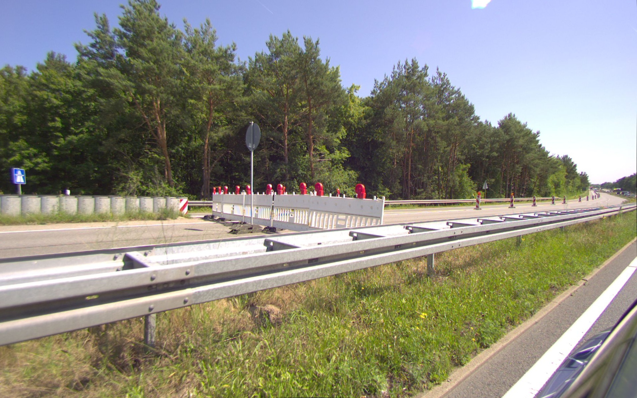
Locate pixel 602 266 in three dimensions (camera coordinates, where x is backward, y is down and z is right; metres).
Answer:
(-6.84, 1.42, 5.99)

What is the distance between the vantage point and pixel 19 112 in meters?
28.0

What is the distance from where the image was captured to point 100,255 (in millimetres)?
5593

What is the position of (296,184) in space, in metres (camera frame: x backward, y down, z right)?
(-29.92, -0.94, -1.62)

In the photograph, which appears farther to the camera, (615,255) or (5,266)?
(615,255)

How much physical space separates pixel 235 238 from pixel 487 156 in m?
56.6

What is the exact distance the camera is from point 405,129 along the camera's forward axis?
41836 mm

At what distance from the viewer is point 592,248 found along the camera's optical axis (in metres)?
7.84

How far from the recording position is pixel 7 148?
92.7ft

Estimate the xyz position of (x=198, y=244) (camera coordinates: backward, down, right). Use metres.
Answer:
(-6.80, 0.99, -2.38)

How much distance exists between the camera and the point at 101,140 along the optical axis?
91.9ft

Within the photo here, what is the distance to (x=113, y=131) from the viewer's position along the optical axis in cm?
2800

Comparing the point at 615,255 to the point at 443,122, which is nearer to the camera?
the point at 615,255

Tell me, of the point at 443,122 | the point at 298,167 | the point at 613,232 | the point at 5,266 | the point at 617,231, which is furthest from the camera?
the point at 443,122

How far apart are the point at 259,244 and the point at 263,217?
318 centimetres

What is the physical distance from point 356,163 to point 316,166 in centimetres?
958

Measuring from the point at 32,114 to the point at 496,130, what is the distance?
6168 centimetres

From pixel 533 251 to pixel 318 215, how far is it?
4596 millimetres

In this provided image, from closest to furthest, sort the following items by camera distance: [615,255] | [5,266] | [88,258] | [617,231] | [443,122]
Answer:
[5,266] → [88,258] → [615,255] → [617,231] → [443,122]

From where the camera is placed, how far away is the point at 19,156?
26840 millimetres

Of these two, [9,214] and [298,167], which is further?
[298,167]

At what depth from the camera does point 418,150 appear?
41.0 metres

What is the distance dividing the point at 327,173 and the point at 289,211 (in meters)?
22.6
